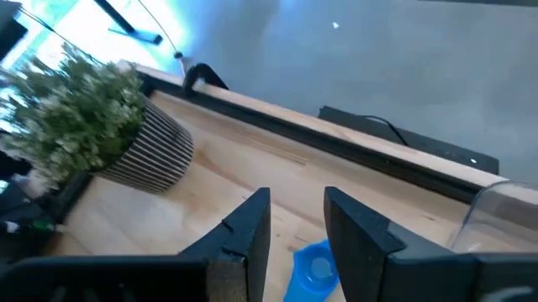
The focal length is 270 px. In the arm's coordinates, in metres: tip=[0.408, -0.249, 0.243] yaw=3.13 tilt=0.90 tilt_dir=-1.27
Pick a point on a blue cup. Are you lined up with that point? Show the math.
Blue cup: pixel (314, 280)
Spot straight below the gripper: (360, 260)
Gap right in the image ≈ -0.052 m
Gap up in the image ≈ -0.022 m
Image right, in the arm's axes = (cos(yaw), sin(yaw)) = (cos(3.13), sin(3.13)) = (-1.000, 0.012)
Image up, in the arm's axes = (-sin(yaw), cos(yaw)) = (-0.012, -1.000)
Move = gap right · image right + gap up · image up = -0.052 · (-1.000, 0.012) + (-0.022) · (-0.012, -1.000) = (0.052, 0.021) m
Target = tip + move = (0.408, -0.249) + (0.052, 0.021) = (0.460, -0.228) m
Length of the move = √(0.052² + 0.021²) = 0.056 m
Lined up (within 0.02 m)? 0.056 ≥ 0.02, so no
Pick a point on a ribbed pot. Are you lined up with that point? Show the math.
Ribbed pot: pixel (150, 168)
Spot straight below the gripper: (360, 260)
Gap right in the image ≈ -0.266 m
Gap up in the image ≈ 0.123 m
Image right, in the arm's axes = (cos(yaw), sin(yaw)) = (cos(3.13), sin(3.13)) = (-1.000, 0.012)
Image up, in the arm's axes = (-sin(yaw), cos(yaw)) = (-0.012, -1.000)
Move = gap right · image right + gap up · image up = -0.266 · (-1.000, 0.012) + 0.123 · (-0.012, -1.000) = (0.265, -0.126) m
Target = tip + move = (0.408, -0.249) + (0.265, -0.126) = (0.673, -0.375) m
Length of the move = √(0.265² + (-0.126)²) = 0.293 m
Lined up (within 0.02 m)? 0.293 ≥ 0.02, so no
